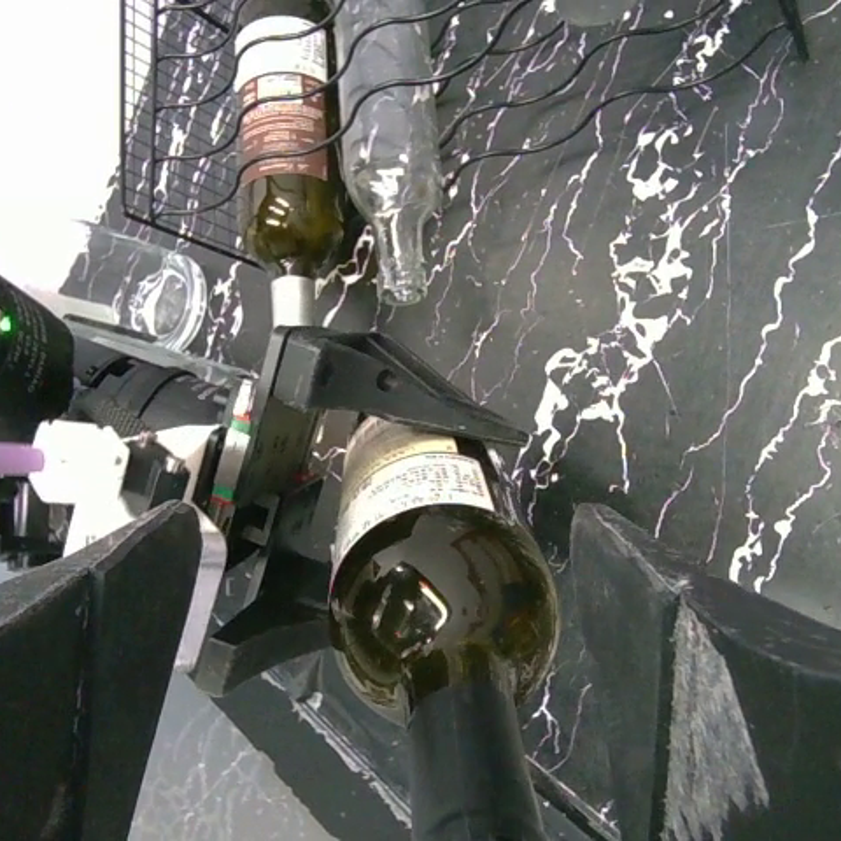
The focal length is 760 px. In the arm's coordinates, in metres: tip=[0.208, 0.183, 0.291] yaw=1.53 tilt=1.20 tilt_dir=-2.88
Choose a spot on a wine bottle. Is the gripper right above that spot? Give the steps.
Wine bottle: pixel (442, 579)
Going straight down, the gripper lands at: (749, 564)
Gap right in the picture: about -0.033 m
Gap up in the picture: about -0.009 m
Picture right, in the arm's axes = (cos(yaw), sin(yaw)) = (cos(1.53), sin(1.53)) = (0.041, 0.999)
Picture up, in the arm's axes = (-sin(yaw), cos(yaw)) = (-0.999, 0.041)
Move = gap right * picture right + gap up * picture up = -0.033 * (0.041, 0.999) + (-0.009) * (-0.999, 0.041) = (0.008, -0.033) m
Goal = tip + move = (0.208, 0.183) + (0.008, -0.033) = (0.216, 0.150) m
Distance to move = sqrt(0.008^2 + (-0.033)^2) = 0.034 m
Lined up (within 0.02 m)? 0.034 >= 0.02, so no
